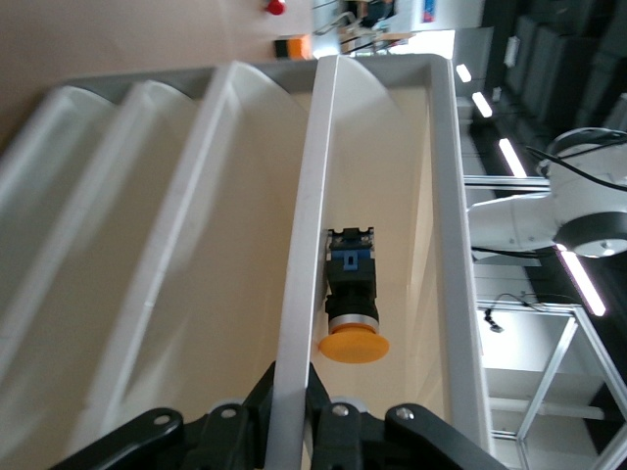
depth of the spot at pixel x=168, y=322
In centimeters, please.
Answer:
Depth: 20.5 cm.
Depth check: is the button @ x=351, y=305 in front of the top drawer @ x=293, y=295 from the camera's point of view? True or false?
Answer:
false
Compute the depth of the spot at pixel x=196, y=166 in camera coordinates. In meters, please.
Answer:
0.218 m from the camera.
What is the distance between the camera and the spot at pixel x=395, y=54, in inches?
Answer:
9.4 in, roughly.
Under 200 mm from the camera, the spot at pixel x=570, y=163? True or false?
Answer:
false
